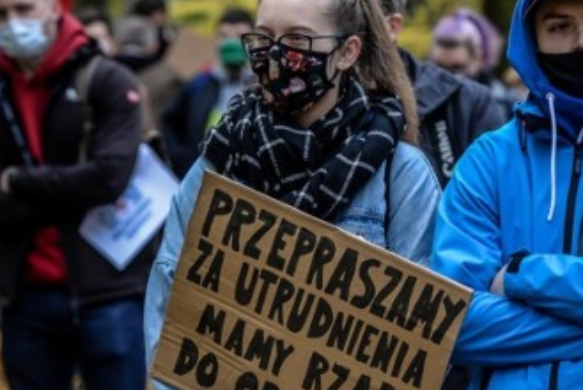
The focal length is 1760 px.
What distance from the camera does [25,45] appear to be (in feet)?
22.0

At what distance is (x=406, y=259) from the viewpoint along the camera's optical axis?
3.95 metres

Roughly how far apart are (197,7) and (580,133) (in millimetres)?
26064

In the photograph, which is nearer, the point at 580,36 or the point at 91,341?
the point at 580,36

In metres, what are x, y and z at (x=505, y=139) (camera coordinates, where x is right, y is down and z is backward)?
(0.51, -0.13, -4.19)

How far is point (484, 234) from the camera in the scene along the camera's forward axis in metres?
4.10

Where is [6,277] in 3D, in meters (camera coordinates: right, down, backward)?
(-1.11, 0.32, -6.86)

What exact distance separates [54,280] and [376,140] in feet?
9.43

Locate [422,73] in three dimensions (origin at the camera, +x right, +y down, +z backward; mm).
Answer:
(392, -363, -5280)

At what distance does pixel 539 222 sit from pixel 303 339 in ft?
2.00

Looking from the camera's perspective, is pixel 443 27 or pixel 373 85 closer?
pixel 373 85

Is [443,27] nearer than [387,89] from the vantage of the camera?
No

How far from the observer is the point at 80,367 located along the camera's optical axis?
22.9ft

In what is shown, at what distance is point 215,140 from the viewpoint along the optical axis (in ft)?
14.1

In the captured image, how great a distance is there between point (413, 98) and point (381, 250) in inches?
27.9

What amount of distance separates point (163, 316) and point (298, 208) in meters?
0.44

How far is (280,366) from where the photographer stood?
4014 mm

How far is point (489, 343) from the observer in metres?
3.95

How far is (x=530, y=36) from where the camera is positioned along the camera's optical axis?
166 inches

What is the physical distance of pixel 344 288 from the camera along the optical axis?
396cm

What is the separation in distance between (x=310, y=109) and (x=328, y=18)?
22 centimetres
